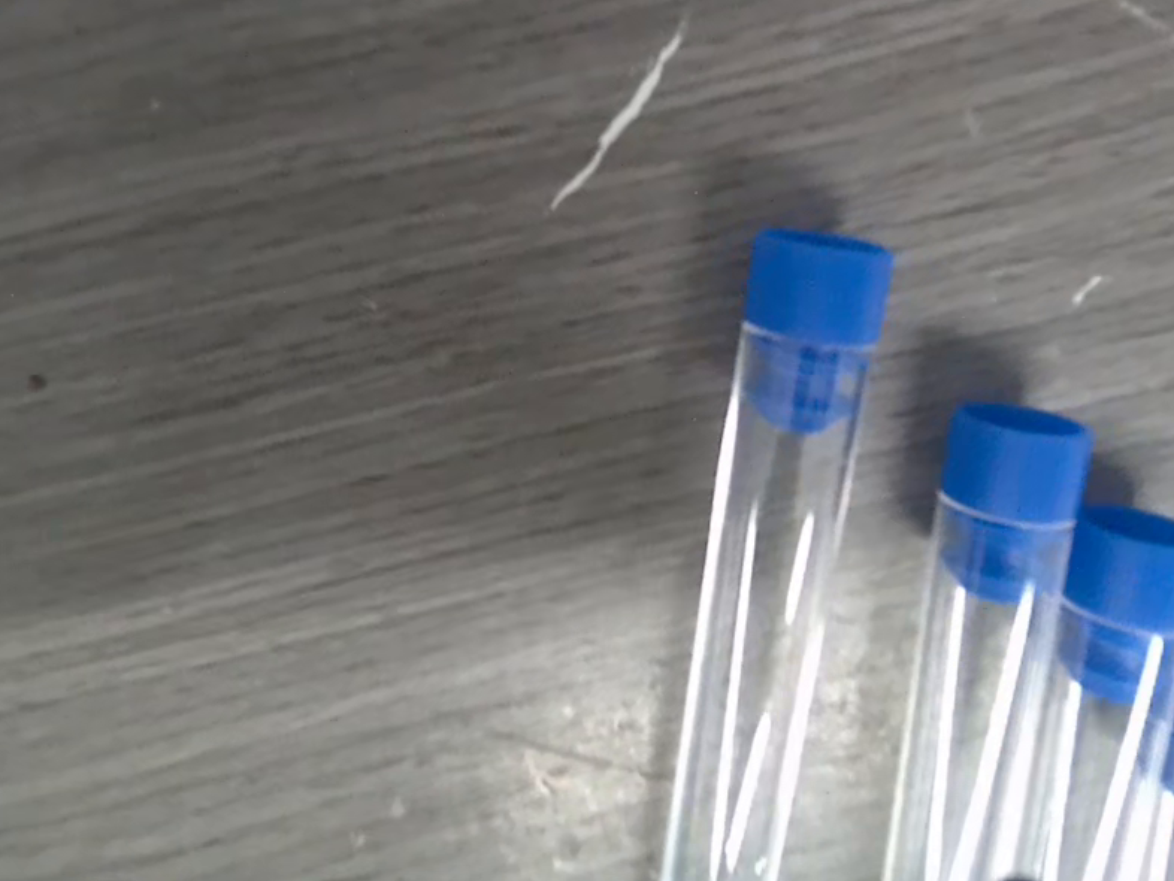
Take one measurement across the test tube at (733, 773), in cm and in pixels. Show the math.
Actual size: about 1.6 cm
Edges: (677, 763), (795, 785)
Apparent size = sqrt((795 - 677)^2 + (785 - 763)^2) = 120 px
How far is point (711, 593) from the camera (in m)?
0.130
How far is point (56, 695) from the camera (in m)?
0.128
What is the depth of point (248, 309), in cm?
12.0
